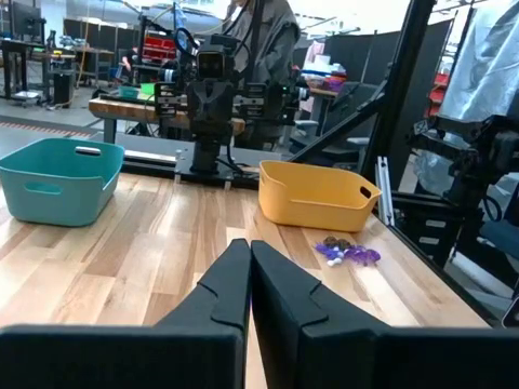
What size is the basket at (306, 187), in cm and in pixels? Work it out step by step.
Actual span ~ 20.1 cm
Opposite edges: (258, 190), (374, 204)
Span in the image = sqrt((374 - 258)**2 + (204 - 190)**2) = 117 px
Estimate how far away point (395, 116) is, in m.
0.718
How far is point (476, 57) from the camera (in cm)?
245.4
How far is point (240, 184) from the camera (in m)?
0.771
